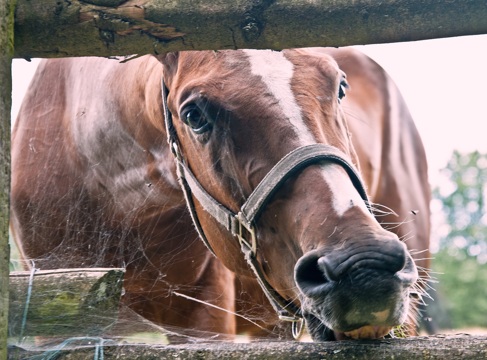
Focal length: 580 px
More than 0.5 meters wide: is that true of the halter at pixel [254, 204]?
no
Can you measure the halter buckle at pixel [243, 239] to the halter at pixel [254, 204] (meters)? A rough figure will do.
About 0.08 meters, straight-line.
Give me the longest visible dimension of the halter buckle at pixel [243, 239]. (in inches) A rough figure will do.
I make the halter buckle at pixel [243, 239] about 3 inches.
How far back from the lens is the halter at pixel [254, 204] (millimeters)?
872 millimeters, roughly.
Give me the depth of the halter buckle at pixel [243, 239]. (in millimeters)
About 921 millimeters.
